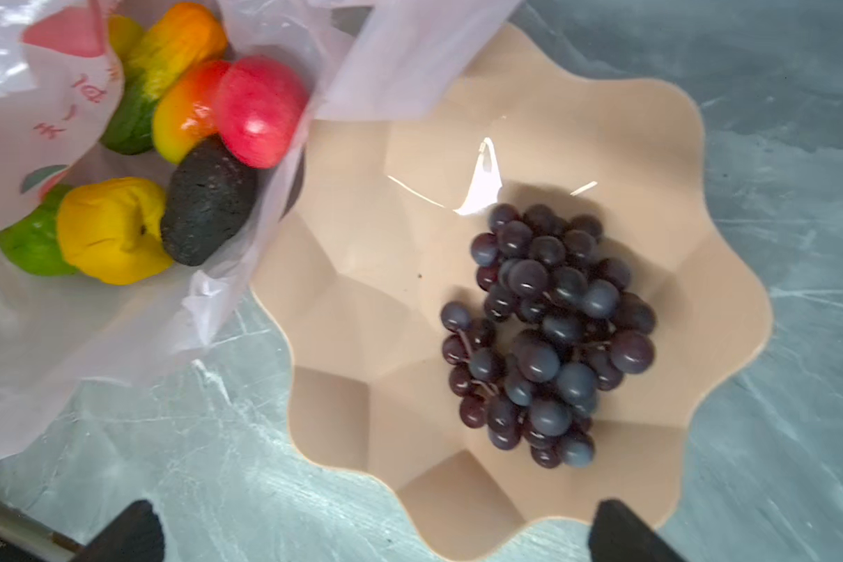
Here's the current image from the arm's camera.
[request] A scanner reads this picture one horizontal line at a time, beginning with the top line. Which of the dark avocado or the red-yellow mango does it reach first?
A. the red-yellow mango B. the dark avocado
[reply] A.
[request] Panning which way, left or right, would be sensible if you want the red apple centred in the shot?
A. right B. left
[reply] B.
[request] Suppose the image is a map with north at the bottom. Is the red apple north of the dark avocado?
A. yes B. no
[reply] B.
